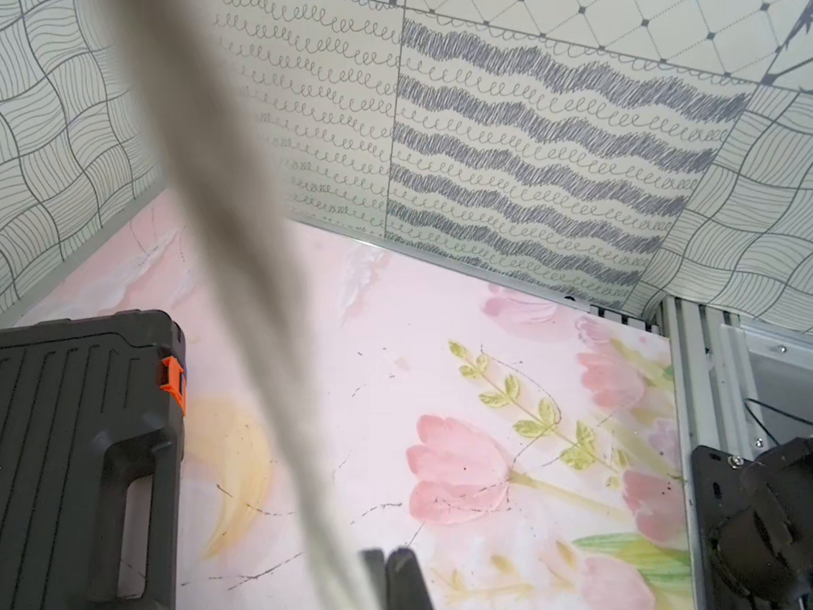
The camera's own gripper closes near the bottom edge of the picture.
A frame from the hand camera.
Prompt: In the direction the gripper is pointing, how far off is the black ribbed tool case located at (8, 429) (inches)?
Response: 8.9 inches

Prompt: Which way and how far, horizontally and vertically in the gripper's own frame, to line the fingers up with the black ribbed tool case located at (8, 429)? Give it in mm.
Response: left by 286 millimetres, then down by 158 millimetres

